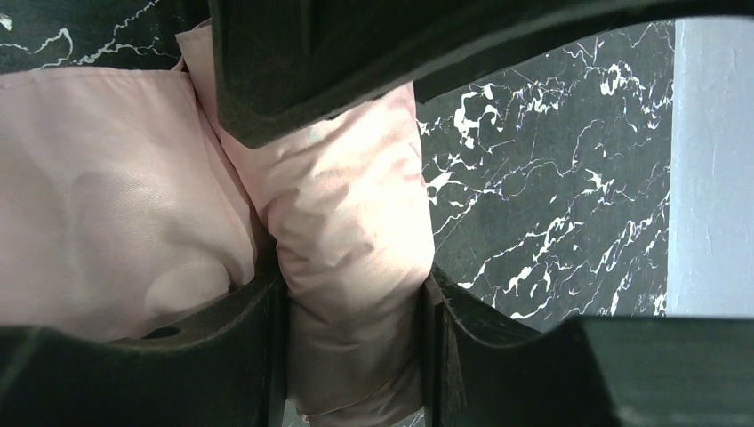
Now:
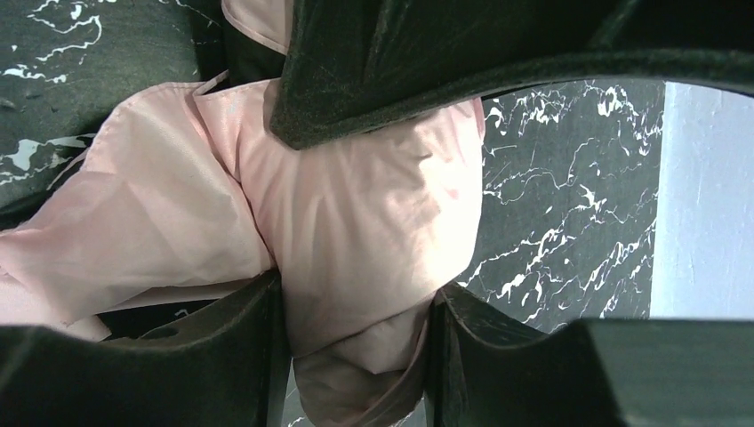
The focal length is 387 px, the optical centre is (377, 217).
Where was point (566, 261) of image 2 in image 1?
[575, 247]
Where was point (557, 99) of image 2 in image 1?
[556, 85]
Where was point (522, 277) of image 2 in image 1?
[529, 270]
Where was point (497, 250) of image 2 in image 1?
[501, 246]
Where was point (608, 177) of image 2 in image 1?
[615, 157]
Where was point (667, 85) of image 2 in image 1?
[676, 52]
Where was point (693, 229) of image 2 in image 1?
[708, 200]
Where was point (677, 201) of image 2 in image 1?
[691, 172]
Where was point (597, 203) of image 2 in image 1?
[605, 184]
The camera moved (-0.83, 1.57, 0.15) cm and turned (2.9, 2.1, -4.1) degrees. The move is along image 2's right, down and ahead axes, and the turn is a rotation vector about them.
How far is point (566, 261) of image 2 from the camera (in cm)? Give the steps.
Match in image 1: (575, 247)
Lens distortion: small
Corrected for the turn = (575, 247) rotated by (-2.9, -2.1, 4.1) degrees = (555, 280)
Shift in y = 280 - 261 = 19 px
Pixels from centre = 280 - 217 = 63 px
Depth = (focal length * move down - pixels from centre * move ahead) / shift = (387 * 1.57 - 63 * 0.15) / 19 = (607.59 - 9.45) / 19 = 598.14 / 19 = 31.5 cm
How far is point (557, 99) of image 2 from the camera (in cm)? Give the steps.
Match in image 1: (556, 85)
Lens distortion: small
Corrected for the turn = (556, 85) rotated by (-2.9, -2.1, 4.1) degrees = (545, 121)
Shift in y = 121 - 99 = 22 px
Pixels from centre = 121 - 217 = -96 px
Depth = (focal length * move down - pixels from centre * move ahead) / shift = (387 * 1.57 - (-96) * 0.15) / 22 = (607.59 - (-14.4)) / 22 = 621.99 / 22 = 28.3 cm
